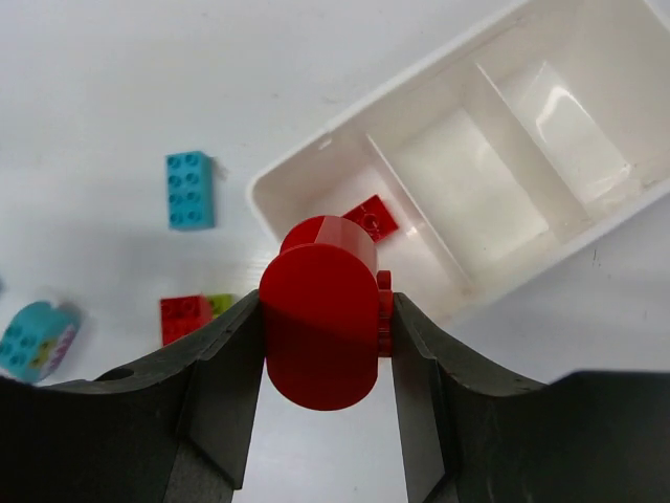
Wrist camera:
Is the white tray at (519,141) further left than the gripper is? no
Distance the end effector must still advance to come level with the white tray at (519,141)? 0.155 m
